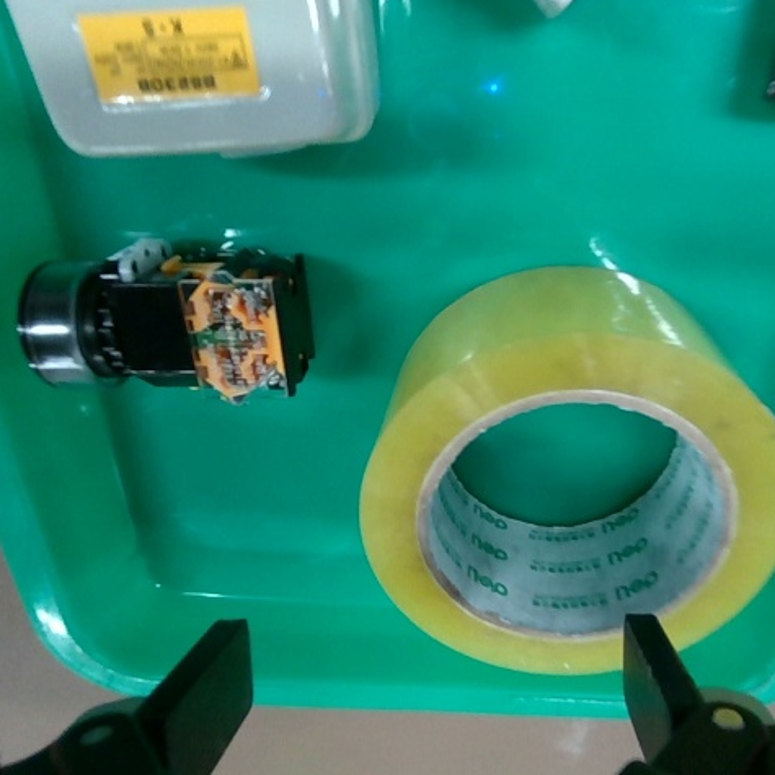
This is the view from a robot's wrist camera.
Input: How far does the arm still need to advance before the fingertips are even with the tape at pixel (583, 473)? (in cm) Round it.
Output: 5 cm
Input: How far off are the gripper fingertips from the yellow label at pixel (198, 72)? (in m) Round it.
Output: 0.14 m
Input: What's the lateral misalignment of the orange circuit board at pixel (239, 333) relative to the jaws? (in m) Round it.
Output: left: 0.05 m
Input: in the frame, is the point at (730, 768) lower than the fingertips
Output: yes
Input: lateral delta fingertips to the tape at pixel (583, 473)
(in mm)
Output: right: 45 mm
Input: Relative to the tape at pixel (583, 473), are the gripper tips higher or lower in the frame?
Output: lower
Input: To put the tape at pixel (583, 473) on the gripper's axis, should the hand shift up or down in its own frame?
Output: up
